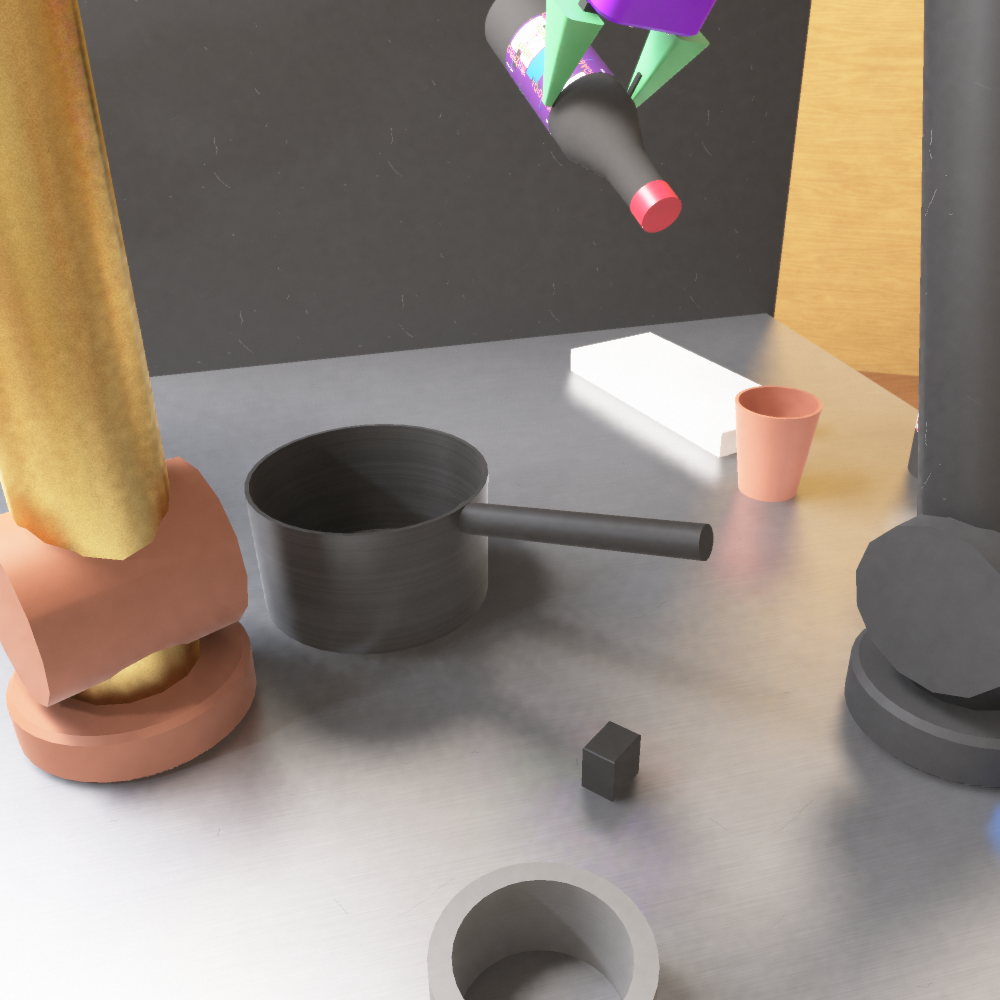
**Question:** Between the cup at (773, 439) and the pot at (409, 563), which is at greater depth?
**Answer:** cup

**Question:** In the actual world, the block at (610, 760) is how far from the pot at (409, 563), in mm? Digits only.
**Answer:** 187

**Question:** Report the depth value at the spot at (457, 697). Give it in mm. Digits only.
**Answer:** 634

